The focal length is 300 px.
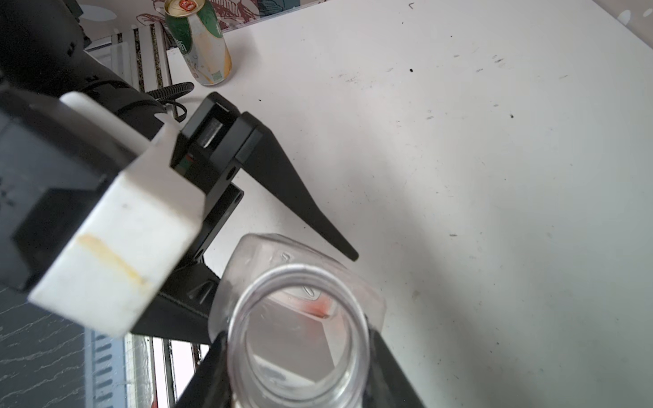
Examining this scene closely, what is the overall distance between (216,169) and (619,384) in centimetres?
41.1

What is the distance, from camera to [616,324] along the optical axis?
13.52 inches

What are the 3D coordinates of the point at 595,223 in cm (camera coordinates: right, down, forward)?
(30.6, 1.9, 38.1)

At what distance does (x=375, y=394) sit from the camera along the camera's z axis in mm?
83

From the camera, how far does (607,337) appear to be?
1.113 ft

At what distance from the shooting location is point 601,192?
395mm

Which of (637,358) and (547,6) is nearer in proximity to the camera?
(637,358)

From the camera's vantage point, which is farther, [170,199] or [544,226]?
[544,226]

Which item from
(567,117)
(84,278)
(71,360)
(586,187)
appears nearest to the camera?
(84,278)

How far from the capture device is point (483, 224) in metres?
0.377

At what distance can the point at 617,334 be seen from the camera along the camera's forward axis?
0.340 metres

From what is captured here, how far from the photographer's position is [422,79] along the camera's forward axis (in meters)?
0.456

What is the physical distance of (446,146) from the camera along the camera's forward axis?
0.414m

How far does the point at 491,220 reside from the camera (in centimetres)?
37.9

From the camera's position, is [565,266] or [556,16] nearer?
[565,266]

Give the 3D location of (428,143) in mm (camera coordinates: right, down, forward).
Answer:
(135, -78, 415)

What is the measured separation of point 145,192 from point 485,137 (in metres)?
0.446

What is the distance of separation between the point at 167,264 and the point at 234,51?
1.627 feet

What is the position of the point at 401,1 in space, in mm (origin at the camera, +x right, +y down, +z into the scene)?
(132, -335, 520)

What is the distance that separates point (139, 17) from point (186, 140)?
523 millimetres

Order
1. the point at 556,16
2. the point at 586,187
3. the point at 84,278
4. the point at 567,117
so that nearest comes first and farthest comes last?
the point at 84,278 < the point at 586,187 < the point at 567,117 < the point at 556,16

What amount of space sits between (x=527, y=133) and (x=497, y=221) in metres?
0.135

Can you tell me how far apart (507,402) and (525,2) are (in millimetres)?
560
